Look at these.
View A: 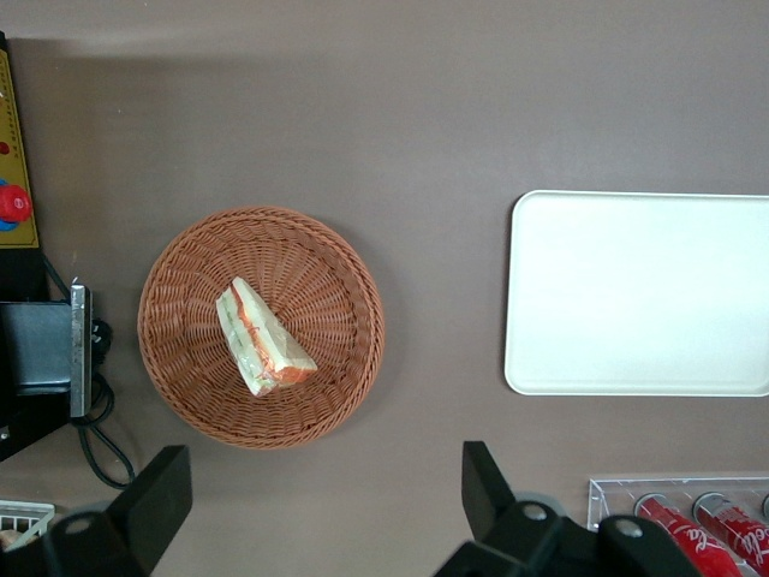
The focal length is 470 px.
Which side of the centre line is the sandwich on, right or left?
Left.
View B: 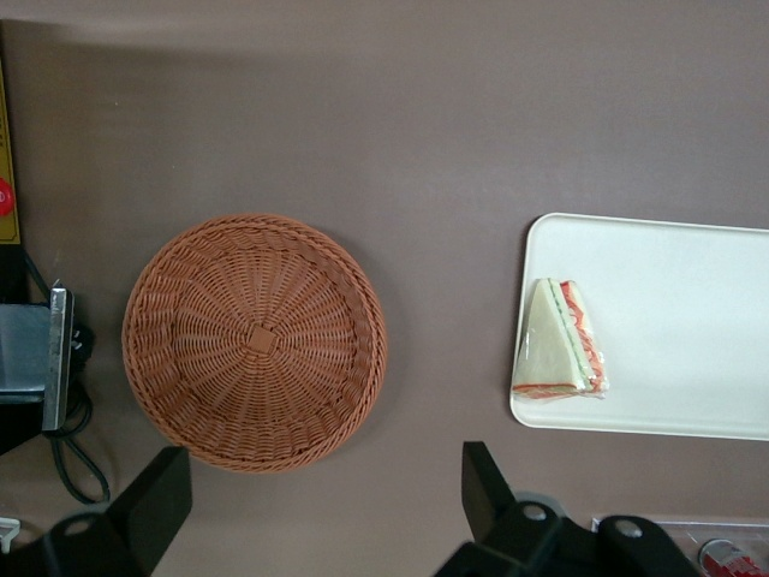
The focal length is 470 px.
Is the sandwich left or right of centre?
Right.
